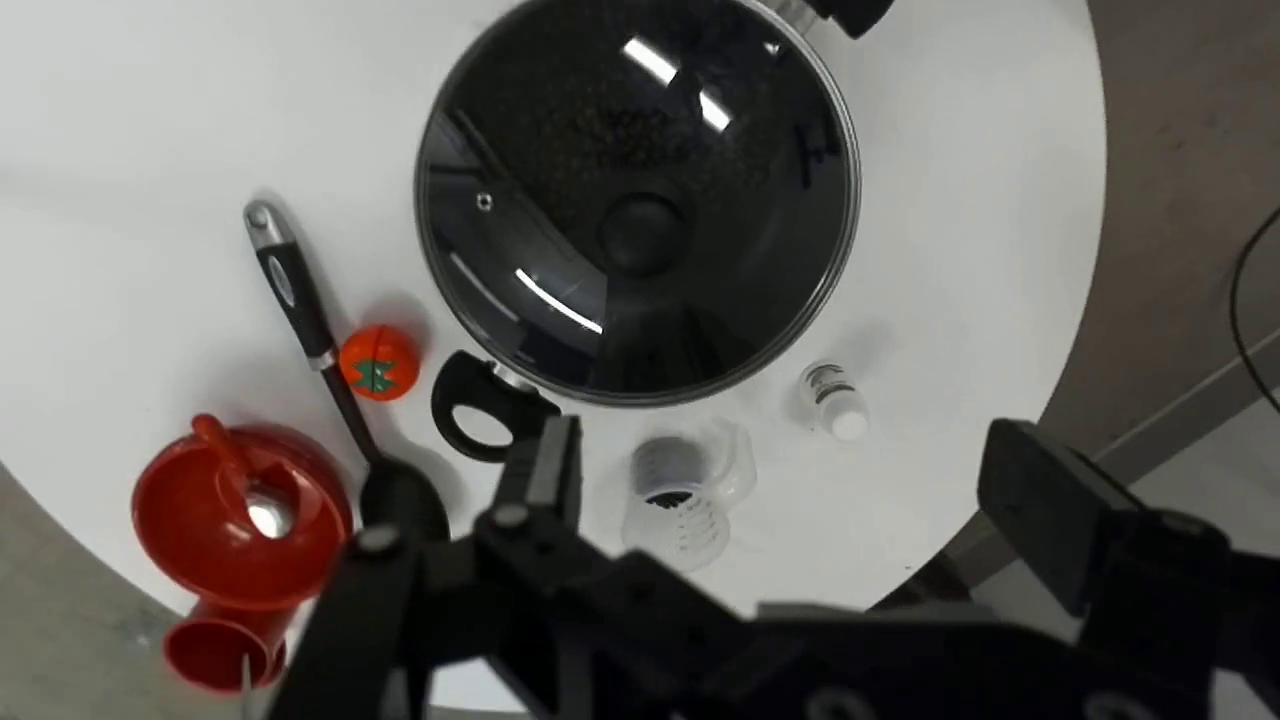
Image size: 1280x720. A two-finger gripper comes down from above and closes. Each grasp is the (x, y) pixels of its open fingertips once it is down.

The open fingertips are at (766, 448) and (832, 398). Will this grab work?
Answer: No

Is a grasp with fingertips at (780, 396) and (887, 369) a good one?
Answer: No

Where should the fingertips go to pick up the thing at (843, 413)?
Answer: [[791, 432], [886, 384]]

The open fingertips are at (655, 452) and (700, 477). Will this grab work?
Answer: No

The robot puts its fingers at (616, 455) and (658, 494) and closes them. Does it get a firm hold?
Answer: Yes

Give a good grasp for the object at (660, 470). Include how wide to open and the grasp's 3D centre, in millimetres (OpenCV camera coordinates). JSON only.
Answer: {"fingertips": [[620, 487], [707, 453]], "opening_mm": 80, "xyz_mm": [19, 91, 615]}

